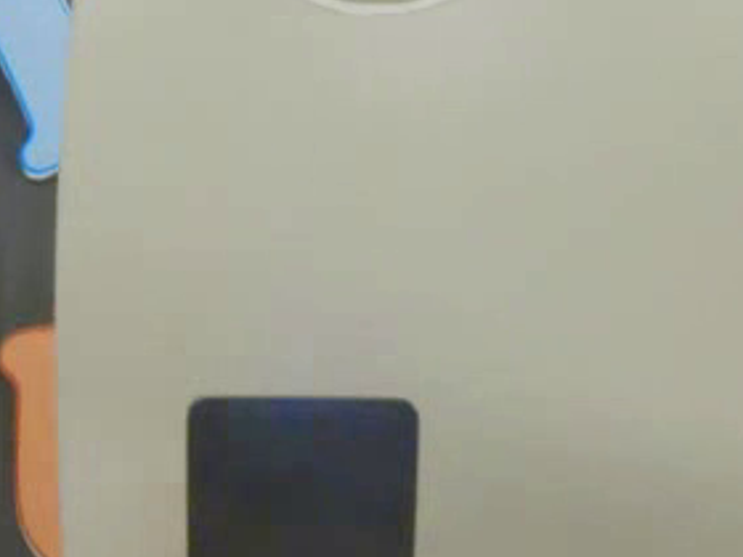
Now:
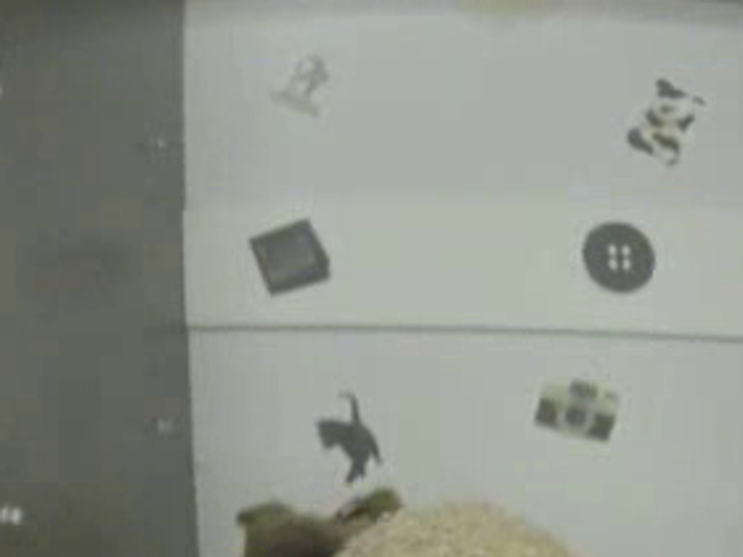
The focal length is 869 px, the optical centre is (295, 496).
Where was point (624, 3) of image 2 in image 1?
out of view
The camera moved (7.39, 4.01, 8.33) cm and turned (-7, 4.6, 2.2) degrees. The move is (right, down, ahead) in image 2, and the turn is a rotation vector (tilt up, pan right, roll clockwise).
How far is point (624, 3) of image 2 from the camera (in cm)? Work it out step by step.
Match in image 1: out of view, so can't triangulate
Depth by eye: about 38.0 cm
